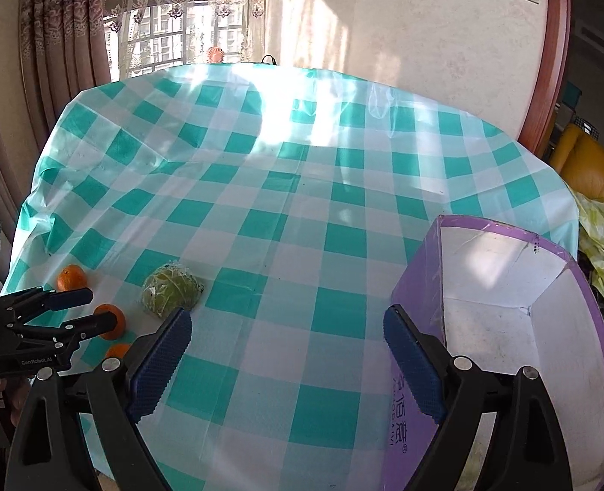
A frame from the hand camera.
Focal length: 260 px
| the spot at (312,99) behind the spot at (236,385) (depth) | 307 millimeters |
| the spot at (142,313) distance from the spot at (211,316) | 80 millimeters |
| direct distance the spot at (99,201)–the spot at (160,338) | 430 millimeters |
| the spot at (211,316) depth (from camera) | 255 millimeters |
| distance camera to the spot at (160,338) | 81 millimeters |
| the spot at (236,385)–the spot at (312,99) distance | 548 millimeters |
